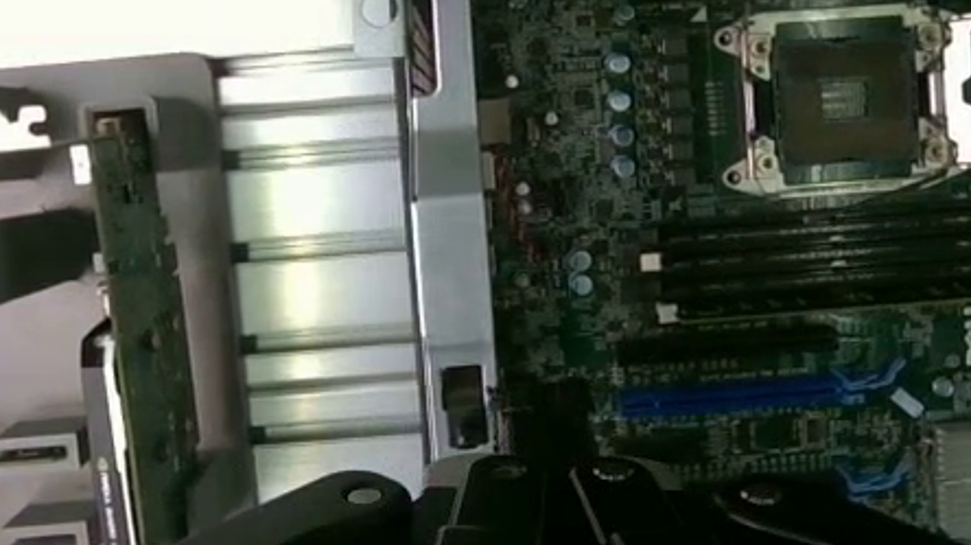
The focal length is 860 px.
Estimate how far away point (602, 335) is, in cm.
35.0
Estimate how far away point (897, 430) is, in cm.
35.3
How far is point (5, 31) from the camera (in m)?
0.36
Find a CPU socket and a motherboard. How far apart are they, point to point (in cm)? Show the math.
CPU socket: at (836, 86), depth ≈ 34.7 cm
Motherboard: at (832, 145), depth ≈ 34.7 cm
Difference across the image ≈ 2.4 cm
Depth difference = 34.7 - 34.7 = 0.0 cm
Distance = √(difference across the image² + depth difference²) = √(2.4² + 0.0²) = 2.4 cm
